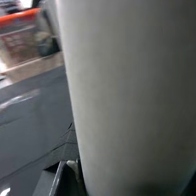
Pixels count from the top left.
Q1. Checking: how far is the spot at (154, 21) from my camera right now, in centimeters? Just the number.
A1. 3.6

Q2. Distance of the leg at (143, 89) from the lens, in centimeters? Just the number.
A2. 4.3

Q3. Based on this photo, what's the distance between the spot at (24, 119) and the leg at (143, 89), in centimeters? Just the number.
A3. 51.8

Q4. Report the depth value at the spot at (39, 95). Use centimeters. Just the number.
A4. 61.3

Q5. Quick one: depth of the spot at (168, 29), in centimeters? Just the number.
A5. 3.6

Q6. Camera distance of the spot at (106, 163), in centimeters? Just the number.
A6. 6.0

